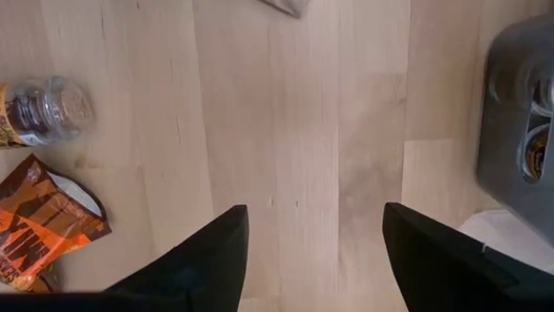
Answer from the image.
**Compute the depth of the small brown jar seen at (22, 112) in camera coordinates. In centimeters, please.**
19.6 cm

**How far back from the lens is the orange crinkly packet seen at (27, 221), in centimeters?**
22.2 cm

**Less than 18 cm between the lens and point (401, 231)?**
yes

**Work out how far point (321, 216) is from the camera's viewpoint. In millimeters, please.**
255 mm

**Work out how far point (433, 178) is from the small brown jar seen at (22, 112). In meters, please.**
0.269 m

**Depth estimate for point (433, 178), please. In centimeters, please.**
25.0 cm

